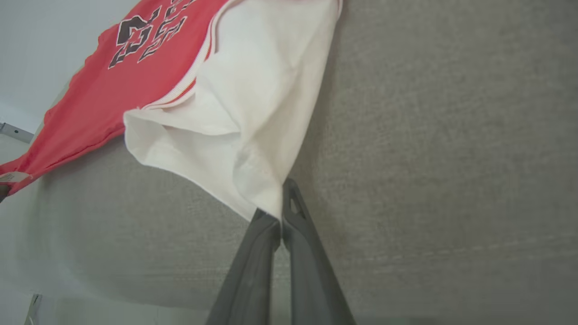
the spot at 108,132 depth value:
196 millimeters
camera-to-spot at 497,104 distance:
88 millimeters
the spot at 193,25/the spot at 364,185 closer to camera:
the spot at 364,185
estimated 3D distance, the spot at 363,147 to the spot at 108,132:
220 millimeters
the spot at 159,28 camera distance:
229 millimeters
